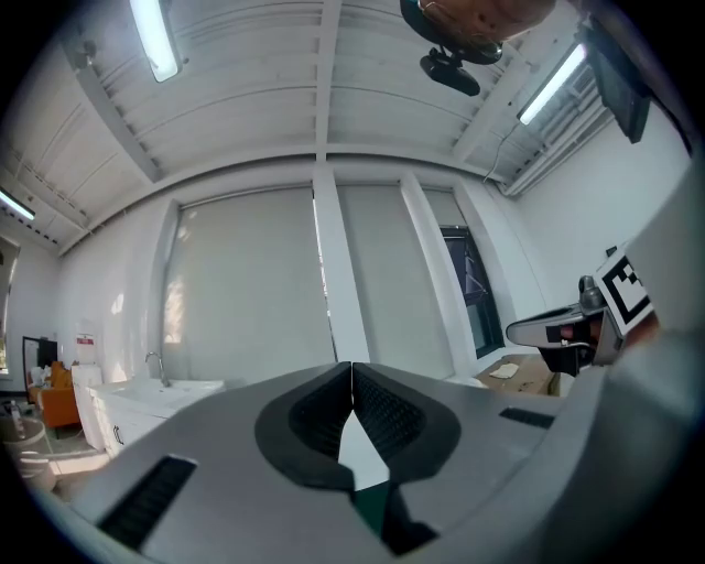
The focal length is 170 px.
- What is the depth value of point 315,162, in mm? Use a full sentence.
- Looking through the camera, point 315,162 is about 1480 millimeters away.
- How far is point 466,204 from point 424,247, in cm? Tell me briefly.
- Straight-line distance, point 466,204 to point 424,247: 105.4 centimeters.
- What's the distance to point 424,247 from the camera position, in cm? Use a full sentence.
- Point 424,247 lies at roughly 157.1 centimeters from the camera.
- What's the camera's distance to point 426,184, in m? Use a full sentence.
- Point 426,184 lies at roughly 1.879 meters from the camera.
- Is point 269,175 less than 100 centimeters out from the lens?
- No
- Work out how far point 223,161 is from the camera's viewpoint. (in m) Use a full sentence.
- In this image, the depth of point 223,161 is roughly 1.161 meters.
